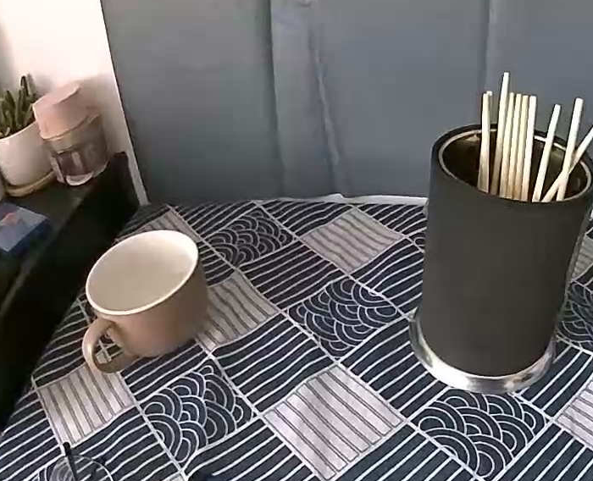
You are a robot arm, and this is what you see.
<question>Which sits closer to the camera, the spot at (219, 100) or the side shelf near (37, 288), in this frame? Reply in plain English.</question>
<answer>Of the side shelf near (37, 288) and the spot at (219, 100), the one nearer the lens is the side shelf near (37, 288).</answer>
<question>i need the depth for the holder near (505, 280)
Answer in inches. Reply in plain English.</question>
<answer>The estimated depth of the holder near (505, 280) from the camera is 11.7 inches.</answer>
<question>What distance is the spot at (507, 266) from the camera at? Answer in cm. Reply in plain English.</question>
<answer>The estimated depth of the spot at (507, 266) from the camera is 29.1 centimetres.</answer>
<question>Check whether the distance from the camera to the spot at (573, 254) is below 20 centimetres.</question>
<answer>No</answer>
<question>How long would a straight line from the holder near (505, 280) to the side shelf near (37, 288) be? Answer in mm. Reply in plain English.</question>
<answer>The distance separating the holder near (505, 280) and the side shelf near (37, 288) is roughly 403 millimetres.</answer>
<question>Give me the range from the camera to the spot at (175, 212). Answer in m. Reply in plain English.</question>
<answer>The spot at (175, 212) lies at roughly 0.598 metres from the camera.</answer>
